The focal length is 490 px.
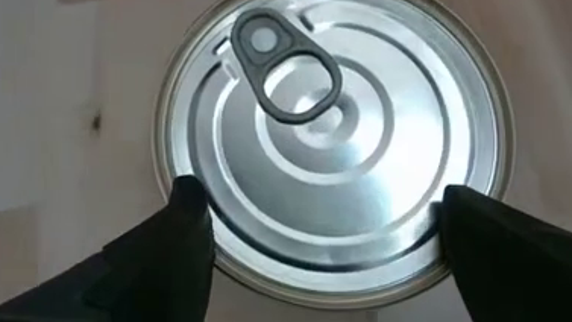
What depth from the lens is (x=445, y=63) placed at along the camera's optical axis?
111 mm

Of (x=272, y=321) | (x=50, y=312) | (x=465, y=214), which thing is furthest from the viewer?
(x=272, y=321)

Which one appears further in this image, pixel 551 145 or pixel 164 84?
pixel 551 145

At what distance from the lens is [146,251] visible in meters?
0.076

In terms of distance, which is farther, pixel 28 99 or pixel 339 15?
pixel 28 99

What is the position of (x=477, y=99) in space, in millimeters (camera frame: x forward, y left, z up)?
(110, -43, 14)

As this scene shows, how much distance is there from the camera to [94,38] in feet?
0.493

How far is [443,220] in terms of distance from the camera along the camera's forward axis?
10.9 cm

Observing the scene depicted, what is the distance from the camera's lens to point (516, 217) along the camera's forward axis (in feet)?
0.295

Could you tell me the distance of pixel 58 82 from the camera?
0.479 ft

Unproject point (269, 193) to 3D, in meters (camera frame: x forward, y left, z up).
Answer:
(0.106, 0.004, -0.007)

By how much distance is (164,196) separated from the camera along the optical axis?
0.108 metres

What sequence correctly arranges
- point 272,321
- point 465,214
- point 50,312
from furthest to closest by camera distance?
1. point 272,321
2. point 465,214
3. point 50,312

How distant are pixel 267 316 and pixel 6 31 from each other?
116 millimetres

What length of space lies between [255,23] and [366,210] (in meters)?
0.049

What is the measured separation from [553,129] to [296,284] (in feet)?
0.333

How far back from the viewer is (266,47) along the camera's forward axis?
11.0 cm

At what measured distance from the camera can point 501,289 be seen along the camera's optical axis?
85 millimetres

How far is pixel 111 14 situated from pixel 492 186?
122 mm

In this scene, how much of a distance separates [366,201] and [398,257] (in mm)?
13

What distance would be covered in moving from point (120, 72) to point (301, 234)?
0.267 ft

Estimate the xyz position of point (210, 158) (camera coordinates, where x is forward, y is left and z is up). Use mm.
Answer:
(107, 17, 1)

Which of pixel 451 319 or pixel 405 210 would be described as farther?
pixel 451 319
